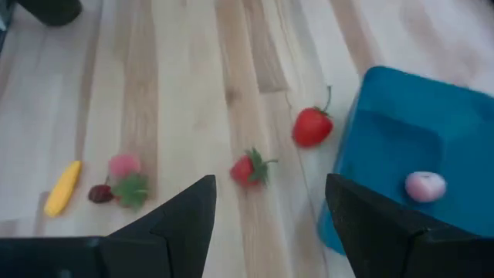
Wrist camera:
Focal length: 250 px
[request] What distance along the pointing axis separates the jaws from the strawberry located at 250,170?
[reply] 13.2 cm
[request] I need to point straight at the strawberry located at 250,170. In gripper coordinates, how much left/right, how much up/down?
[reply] 0.8 cm to the left / 6.2 cm down
